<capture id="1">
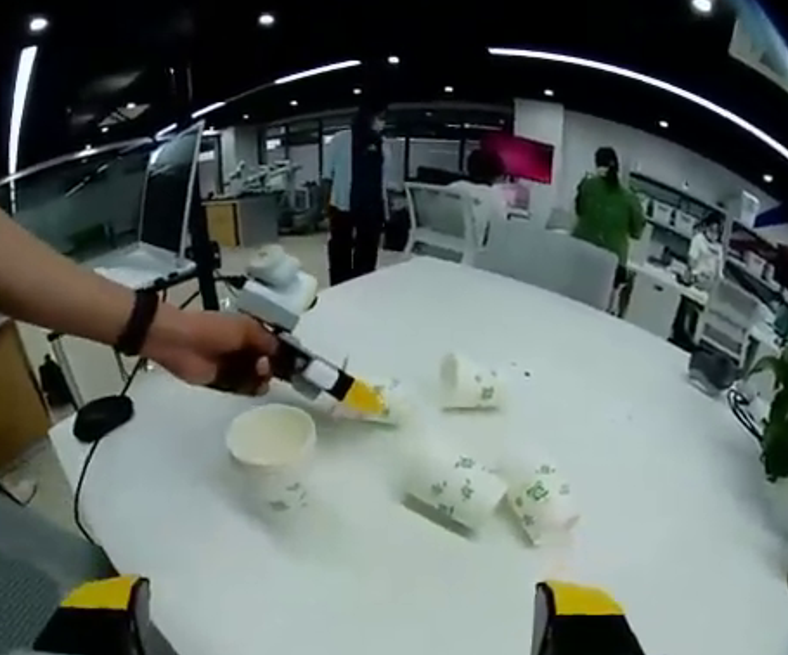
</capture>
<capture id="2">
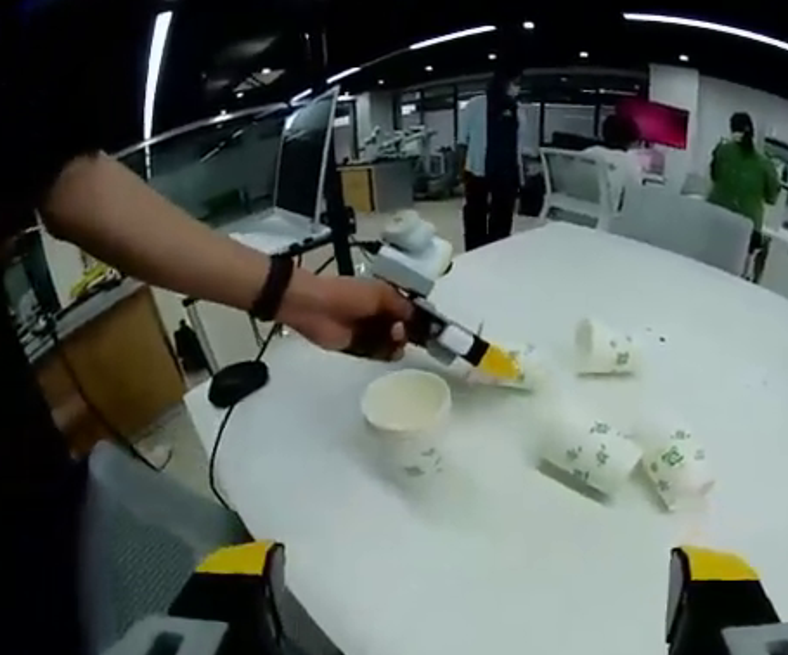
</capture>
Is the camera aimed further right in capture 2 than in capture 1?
no
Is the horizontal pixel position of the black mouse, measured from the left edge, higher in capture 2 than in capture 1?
yes
